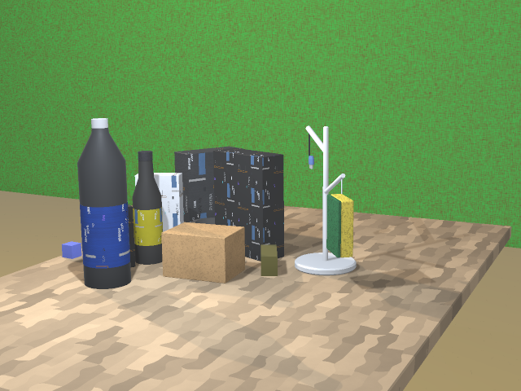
Prompt: Compute the depth of the box at (x=251, y=196) in camera coordinates. Report lengths in centimetres. A rough figure will do.
Response: Approximately 154 cm

Prompt: what is distance of the block at (x=72, y=250) to the camera
Report lengths in centimetres. A rough figure will do.
Response: Approximately 158 cm

Prompt: is the spot at (x=504, y=0) behind the spot at (x=256, y=195) depth-wise
Response: Yes

Prompt: Measure how far the block at (x=72, y=250) and the spot at (x=161, y=162) are from each other. Report lengths in centimetres. A rough figure will do.
Response: Approximately 389 cm

Prompt: For this image, determine the depth of the bottle at (x=147, y=213). Report lengths in centimetres. A rough figure will do.
Response: Approximately 151 cm

Prompt: Which one is closer to the lens, the spot at (x=188, y=347) or the spot at (x=129, y=143), in this image?
Response: The spot at (x=188, y=347)

